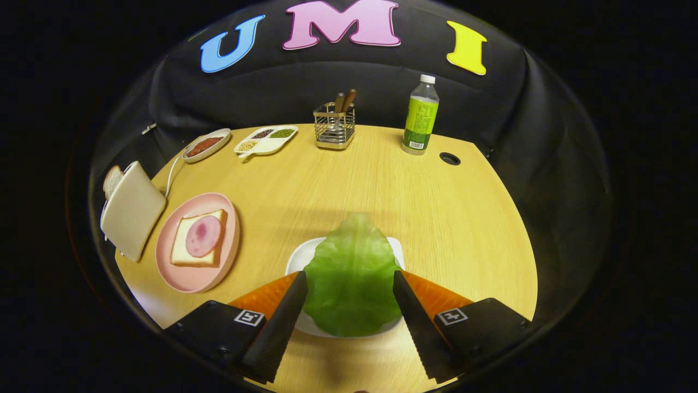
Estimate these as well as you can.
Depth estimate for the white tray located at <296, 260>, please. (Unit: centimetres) 20.6cm
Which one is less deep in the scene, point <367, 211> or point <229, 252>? point <229, 252>
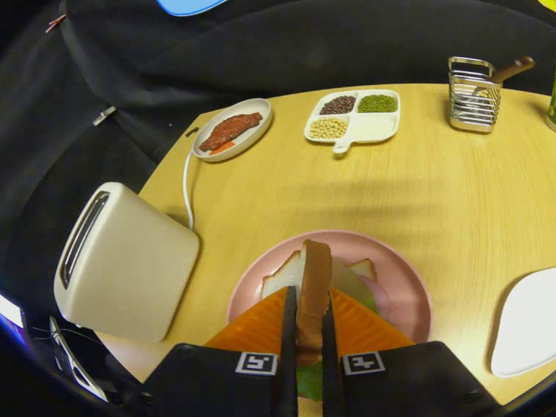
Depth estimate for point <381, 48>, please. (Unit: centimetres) 37.0cm
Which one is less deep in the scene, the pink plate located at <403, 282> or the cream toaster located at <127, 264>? the pink plate
